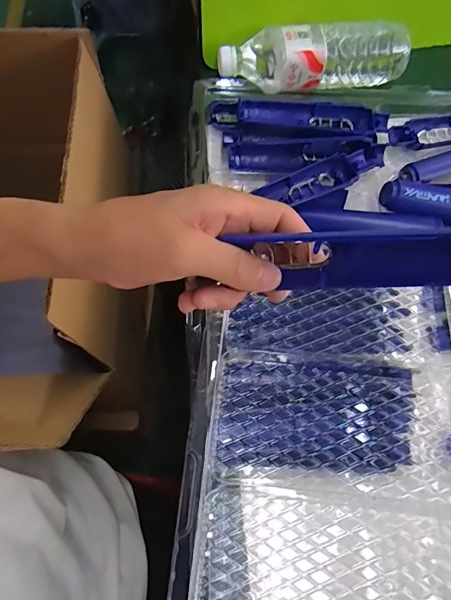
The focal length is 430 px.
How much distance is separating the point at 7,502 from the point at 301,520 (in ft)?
0.83

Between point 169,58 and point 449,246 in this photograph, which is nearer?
point 449,246

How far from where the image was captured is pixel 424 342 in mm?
383

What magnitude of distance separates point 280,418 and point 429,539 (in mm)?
135

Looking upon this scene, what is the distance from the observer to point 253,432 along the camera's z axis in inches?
13.42

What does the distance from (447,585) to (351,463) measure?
0.10 m

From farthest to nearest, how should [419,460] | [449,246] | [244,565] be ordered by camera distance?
[419,460], [244,565], [449,246]

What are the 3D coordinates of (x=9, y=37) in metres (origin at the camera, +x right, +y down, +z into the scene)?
(-0.253, -0.307, 0.496)

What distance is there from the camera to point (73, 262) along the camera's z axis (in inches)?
10.75

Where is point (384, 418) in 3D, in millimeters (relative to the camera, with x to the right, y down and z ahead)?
(129, 97, 346)

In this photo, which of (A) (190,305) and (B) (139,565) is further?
(B) (139,565)

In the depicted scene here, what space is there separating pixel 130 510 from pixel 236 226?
1.232 feet

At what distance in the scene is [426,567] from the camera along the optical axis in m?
0.30

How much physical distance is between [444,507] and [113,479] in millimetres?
364

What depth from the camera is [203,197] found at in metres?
0.26

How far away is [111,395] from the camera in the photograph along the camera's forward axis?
0.77m

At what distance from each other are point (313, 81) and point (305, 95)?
0.058 ft

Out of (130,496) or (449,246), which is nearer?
(449,246)

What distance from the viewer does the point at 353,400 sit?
35.2cm

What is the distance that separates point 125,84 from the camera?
41.77 inches

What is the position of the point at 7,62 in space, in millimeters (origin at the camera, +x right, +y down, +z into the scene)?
(-272, -297, 530)

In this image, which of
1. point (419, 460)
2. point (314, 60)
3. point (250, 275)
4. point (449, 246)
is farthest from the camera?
point (314, 60)

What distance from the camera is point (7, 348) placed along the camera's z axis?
2.481 ft
